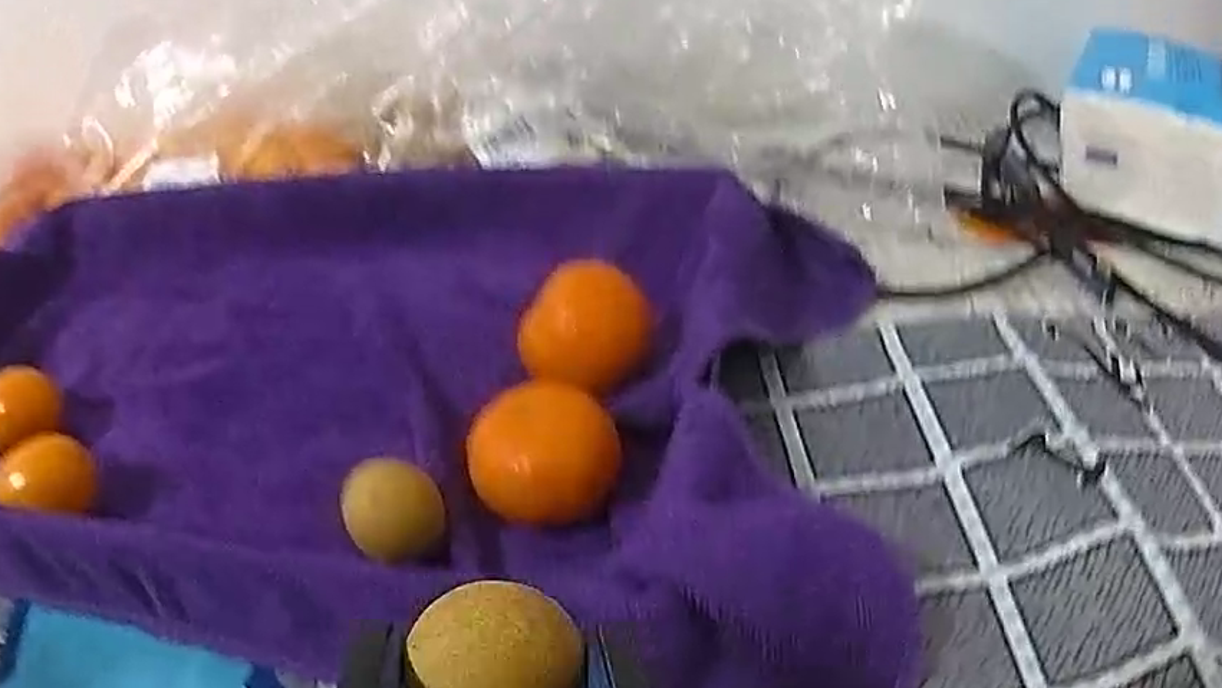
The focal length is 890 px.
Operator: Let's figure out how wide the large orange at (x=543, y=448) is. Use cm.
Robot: 4.0
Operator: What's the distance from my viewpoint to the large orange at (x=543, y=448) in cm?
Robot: 22.5
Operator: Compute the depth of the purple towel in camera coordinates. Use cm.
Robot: 33.5
